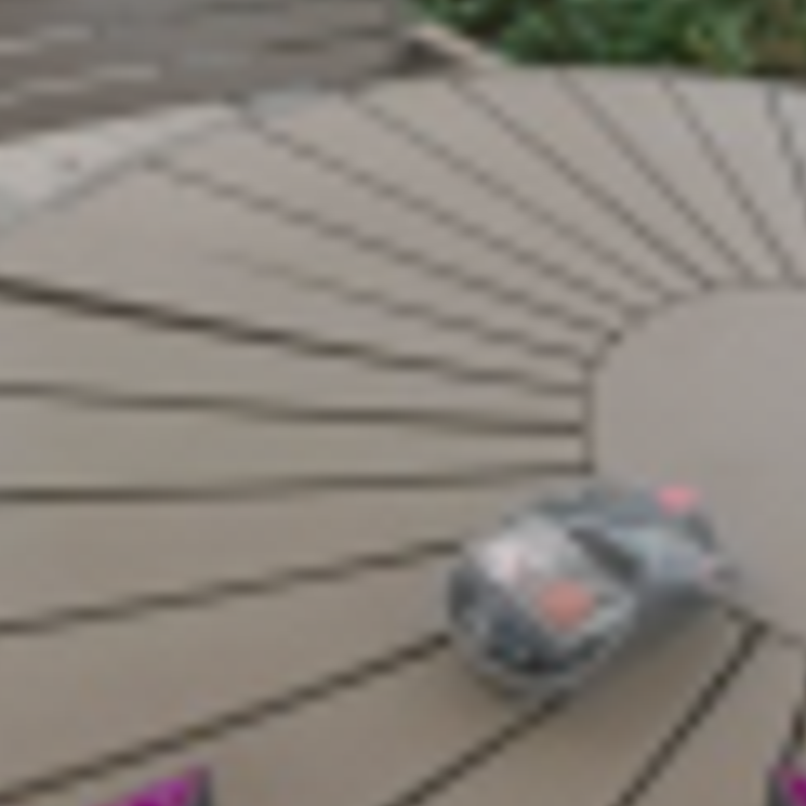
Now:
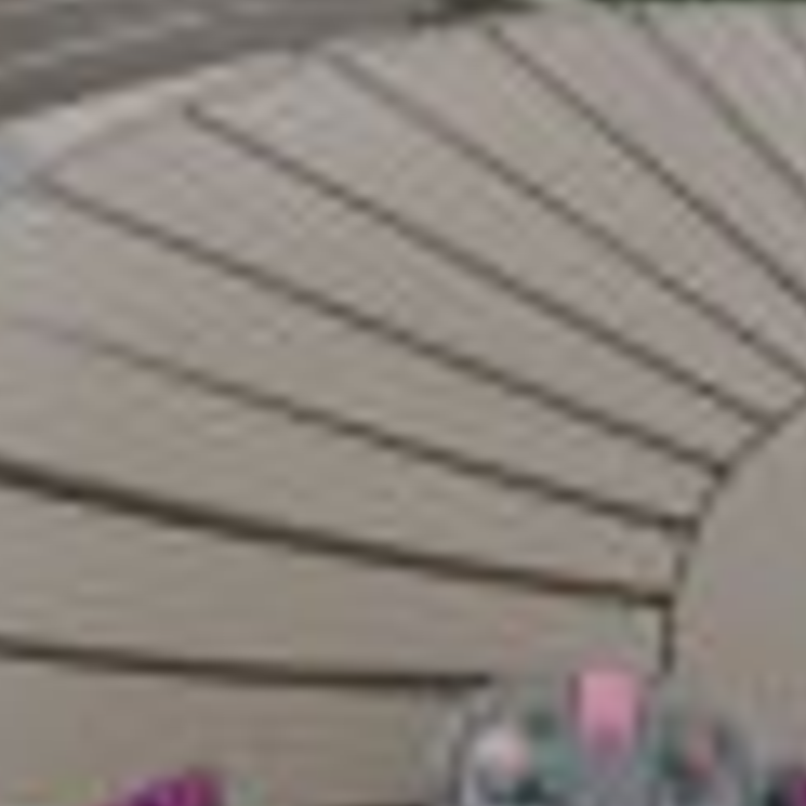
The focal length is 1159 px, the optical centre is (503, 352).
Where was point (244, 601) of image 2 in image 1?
[330, 385]
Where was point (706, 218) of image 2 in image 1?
[603, 205]
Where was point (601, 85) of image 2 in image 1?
[533, 121]
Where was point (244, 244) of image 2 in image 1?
[299, 205]
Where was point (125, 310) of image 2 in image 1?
[227, 238]
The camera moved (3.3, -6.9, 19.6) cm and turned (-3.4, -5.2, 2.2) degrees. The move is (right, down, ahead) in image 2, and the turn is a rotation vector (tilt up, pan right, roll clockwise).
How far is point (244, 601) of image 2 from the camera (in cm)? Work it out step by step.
Match in image 1: (330, 385)
Lens distortion: too large to triangulate
Depth by eye ≈ 25.7 cm
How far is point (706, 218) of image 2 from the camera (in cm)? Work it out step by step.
Match in image 1: (603, 205)
Lens distortion: small
Corrected for the turn = (603, 205) rotated by (3.4, 5.2, -2.2) degrees = (704, 126)
Disparity in y = 126 - 218 = -92 px
Pixels from centre = 126 - 352 = -226 px
Depth = (focal length × move down - pixels from centre × move ahead) / disparity = (1159 × (-6.9) - (-226) × 19.6) / (-92) = (-7997.1 - (-4429.6)) / (-92) = -3567.5 / (-92) = 38.8 cm
